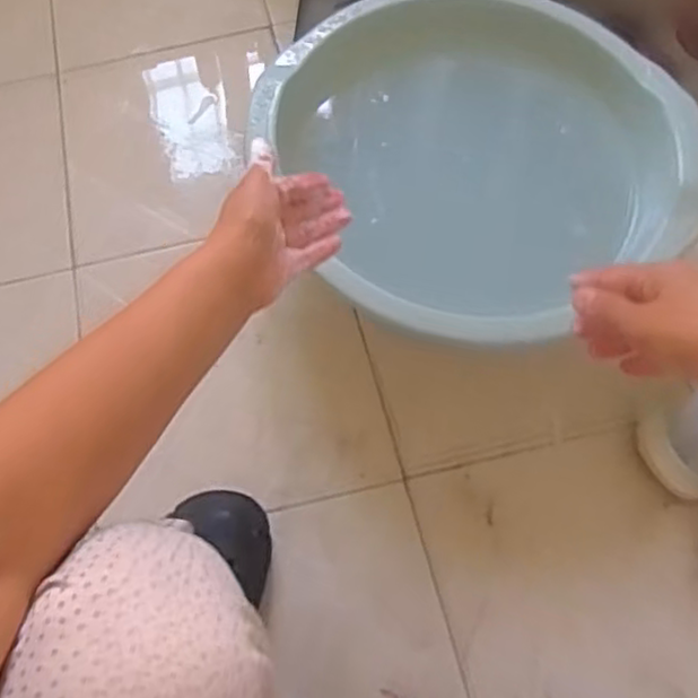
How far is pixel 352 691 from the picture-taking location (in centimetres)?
73.9

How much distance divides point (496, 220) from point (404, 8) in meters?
0.248

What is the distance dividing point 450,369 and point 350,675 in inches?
11.54

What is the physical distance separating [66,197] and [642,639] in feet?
2.359

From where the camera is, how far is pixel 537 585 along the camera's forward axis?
763 millimetres

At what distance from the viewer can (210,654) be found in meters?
0.307

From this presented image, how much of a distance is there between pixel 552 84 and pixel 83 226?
1.811 ft

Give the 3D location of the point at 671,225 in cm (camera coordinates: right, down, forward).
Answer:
(27.5, -11.7, 68.8)

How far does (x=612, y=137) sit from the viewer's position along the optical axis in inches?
30.37

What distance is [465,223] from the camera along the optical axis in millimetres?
751

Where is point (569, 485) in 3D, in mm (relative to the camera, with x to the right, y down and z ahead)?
(197, 110, 785)

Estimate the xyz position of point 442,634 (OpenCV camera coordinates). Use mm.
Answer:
(73, 231, 753)

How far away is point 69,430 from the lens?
0.327 meters

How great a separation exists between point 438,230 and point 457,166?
0.258ft

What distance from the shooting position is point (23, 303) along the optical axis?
2.677ft

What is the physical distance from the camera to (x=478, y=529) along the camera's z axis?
0.776 metres

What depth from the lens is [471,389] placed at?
0.833 meters

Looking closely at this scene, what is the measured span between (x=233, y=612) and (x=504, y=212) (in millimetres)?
529
